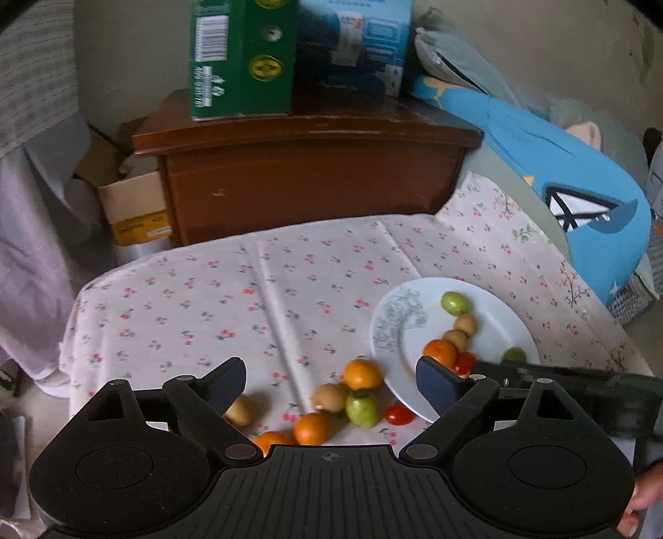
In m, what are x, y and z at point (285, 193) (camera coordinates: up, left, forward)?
(0.126, 0.063, 0.402)

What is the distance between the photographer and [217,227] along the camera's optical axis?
15.72 inches

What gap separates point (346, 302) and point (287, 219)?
16.1 cm

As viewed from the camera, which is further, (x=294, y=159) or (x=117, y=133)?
(x=117, y=133)

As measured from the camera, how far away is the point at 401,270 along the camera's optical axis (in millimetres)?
404

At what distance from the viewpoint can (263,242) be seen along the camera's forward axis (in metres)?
0.408

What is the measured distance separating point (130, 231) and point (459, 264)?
566 millimetres

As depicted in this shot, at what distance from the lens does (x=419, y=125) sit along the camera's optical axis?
0.370 meters

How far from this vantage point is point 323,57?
477 millimetres

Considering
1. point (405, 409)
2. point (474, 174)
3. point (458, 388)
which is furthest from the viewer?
point (474, 174)

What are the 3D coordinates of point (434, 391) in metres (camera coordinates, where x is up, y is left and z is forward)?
(-0.042, -0.041, 0.115)

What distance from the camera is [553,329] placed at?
345mm

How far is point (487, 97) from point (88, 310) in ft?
2.186

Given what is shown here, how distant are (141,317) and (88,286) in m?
0.117

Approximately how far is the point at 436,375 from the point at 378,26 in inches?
23.72

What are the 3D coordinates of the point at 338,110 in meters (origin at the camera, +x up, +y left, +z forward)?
(0.232, -0.008, 0.361)

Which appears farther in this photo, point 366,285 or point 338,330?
point 366,285

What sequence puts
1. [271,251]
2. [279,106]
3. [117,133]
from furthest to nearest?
[117,133], [271,251], [279,106]

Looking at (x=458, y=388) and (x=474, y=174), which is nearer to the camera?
(x=458, y=388)

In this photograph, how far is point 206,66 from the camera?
247 millimetres

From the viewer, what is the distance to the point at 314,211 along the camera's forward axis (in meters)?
0.439

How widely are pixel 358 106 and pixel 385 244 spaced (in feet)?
0.683

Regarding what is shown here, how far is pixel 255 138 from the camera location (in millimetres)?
319
